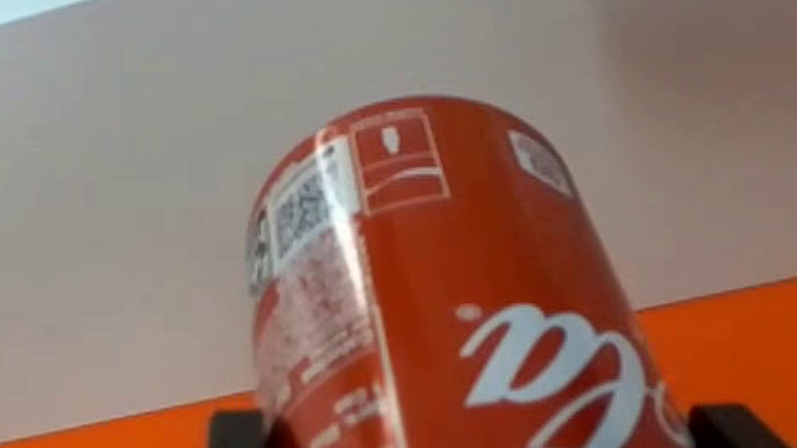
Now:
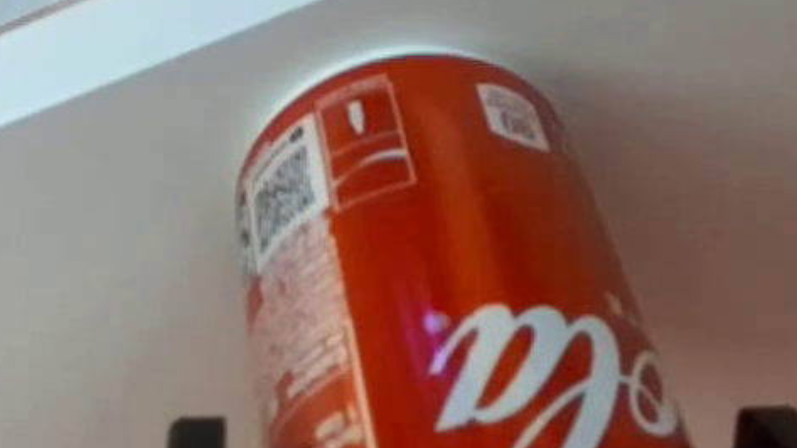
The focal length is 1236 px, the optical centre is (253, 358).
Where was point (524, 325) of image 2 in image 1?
moved
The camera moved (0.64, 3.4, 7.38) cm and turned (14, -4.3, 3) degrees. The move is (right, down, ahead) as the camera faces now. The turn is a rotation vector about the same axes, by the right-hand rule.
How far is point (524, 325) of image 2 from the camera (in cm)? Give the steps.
In image 1: it moved, so can't triangulate
Estimated depth: about 15.4 cm
